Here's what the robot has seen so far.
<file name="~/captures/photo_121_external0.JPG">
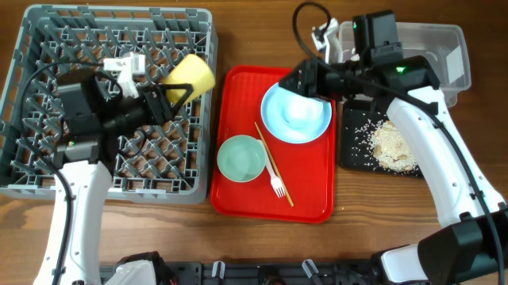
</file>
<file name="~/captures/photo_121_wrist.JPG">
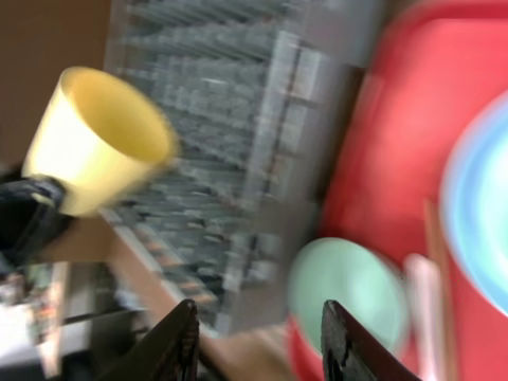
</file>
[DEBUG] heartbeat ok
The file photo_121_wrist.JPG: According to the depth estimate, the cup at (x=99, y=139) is 20.1 cm from the camera.
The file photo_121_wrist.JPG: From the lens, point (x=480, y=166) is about 26.1 cm away.
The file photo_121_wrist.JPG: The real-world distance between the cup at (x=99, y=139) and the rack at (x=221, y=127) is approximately 31.9 cm.
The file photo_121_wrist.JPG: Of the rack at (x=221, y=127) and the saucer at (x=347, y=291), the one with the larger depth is the rack.
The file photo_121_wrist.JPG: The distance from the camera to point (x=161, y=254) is 53.0 cm.
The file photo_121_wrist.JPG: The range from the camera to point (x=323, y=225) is 37.0 cm.
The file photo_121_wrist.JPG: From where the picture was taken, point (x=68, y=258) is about 83.1 cm away.
